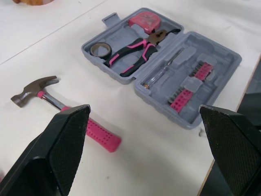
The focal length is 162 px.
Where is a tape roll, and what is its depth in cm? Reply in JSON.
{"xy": [101, 49], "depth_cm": 31.7}
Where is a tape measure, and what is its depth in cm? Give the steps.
Location: (143, 19)
Edge pixels: (134, 15), (159, 27)
Span in pixels = √((159 - 134)² + (27 - 15)²) = 28 px
True span ≈ 6.2 cm
Depth = focal length · true span / span in pixels = 162 · 6.2 / 28 = 35.9 cm
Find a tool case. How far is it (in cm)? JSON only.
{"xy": [222, 56], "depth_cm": 32.1}
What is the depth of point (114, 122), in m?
0.245
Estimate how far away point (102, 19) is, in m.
0.331
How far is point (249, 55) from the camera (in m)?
0.343
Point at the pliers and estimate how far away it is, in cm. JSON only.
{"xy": [139, 45], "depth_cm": 31.7}
